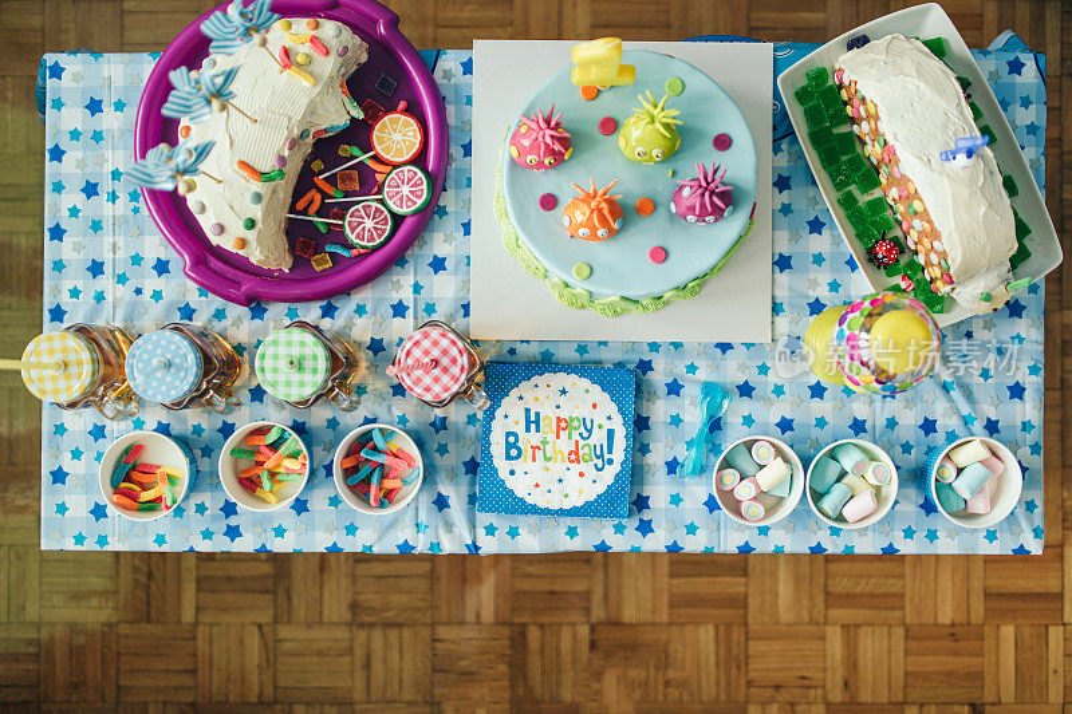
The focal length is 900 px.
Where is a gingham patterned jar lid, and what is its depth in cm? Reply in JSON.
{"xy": [62, 366], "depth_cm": 82.1}
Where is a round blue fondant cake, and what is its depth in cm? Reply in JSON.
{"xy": [641, 165], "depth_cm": 82.0}
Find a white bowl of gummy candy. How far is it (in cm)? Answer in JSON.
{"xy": [976, 481], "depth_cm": 86.1}
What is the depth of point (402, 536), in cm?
90.7
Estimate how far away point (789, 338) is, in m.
0.904
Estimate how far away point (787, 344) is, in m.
0.903
